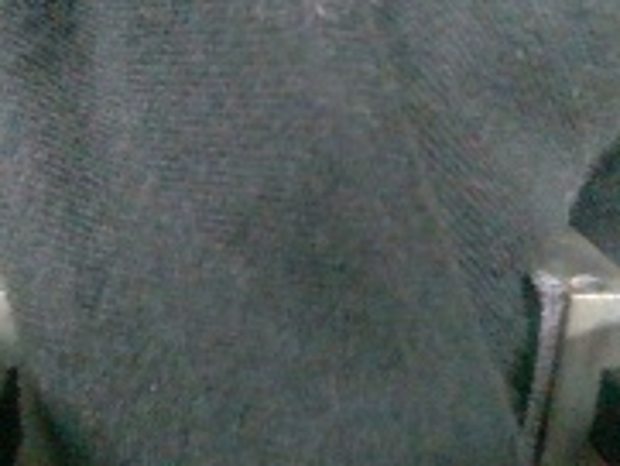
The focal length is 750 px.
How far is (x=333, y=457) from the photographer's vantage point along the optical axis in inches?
2.76

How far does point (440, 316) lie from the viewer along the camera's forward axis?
2.79 inches

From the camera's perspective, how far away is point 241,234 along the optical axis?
6.7cm

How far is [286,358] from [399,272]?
0.51 inches

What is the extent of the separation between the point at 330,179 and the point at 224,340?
0.058 ft

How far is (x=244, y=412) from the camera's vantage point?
0.227ft

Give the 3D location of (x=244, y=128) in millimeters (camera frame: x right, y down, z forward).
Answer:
(-6, -9, 65)

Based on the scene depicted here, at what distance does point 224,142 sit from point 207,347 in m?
0.019

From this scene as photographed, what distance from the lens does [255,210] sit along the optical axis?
6.6 centimetres

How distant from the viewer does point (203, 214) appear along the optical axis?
66 mm

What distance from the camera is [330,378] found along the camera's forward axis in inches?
2.75

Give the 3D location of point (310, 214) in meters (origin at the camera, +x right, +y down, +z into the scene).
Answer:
(0.000, -0.002, 0.067)

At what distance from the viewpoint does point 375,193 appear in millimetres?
68
